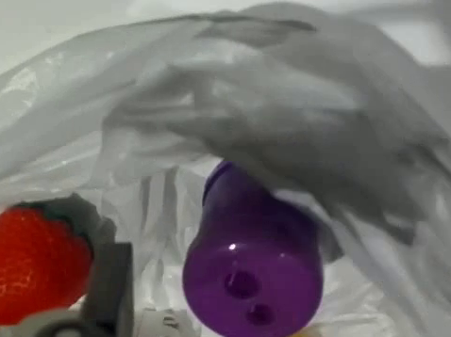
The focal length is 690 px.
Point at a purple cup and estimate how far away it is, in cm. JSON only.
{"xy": [251, 265], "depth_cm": 21.5}
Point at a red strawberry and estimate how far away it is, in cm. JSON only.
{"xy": [33, 256], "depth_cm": 25.6}
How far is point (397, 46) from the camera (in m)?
0.231
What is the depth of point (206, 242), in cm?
22.0
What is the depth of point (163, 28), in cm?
23.2
